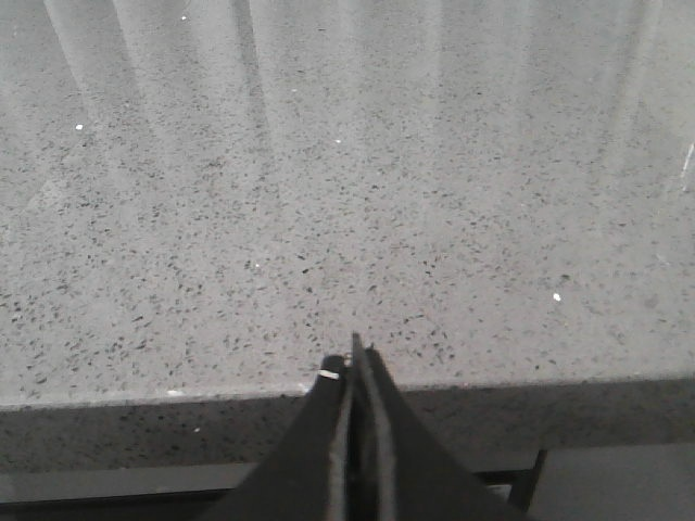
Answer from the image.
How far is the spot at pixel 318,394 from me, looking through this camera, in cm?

9.4 centimeters

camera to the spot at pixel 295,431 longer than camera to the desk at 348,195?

nope

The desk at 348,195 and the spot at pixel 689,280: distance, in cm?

13.9 centimeters

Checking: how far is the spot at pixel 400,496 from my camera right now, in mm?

65 millimeters

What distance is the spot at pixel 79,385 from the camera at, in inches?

6.7 inches

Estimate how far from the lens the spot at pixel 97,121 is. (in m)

0.328 meters

